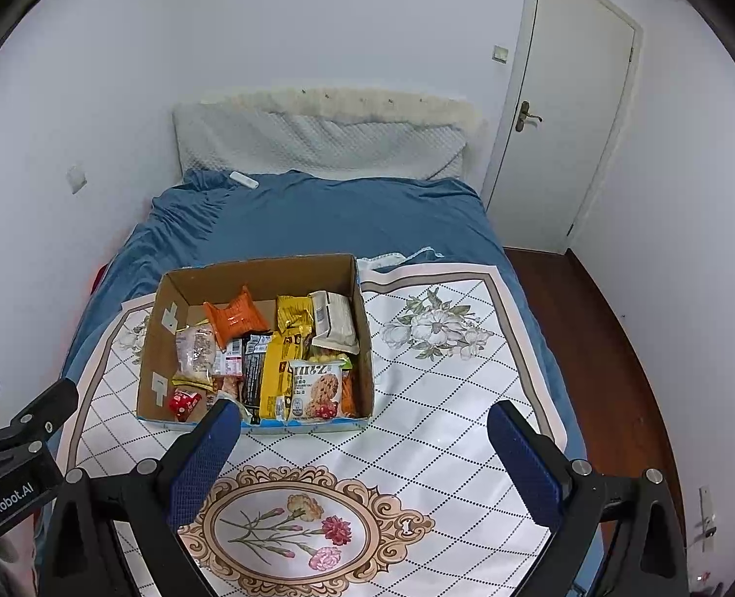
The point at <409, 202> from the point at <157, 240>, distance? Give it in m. Looks like 1.053 m.
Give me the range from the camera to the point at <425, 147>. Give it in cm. Its depth is about 133.3 cm.
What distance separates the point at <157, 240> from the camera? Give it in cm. Approximately 93.2 cm.
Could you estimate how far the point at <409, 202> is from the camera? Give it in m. About 1.257 m from the camera.
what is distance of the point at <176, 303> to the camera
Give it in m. The point at <176, 303> sits about 0.469 m away.
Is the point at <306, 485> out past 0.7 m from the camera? no
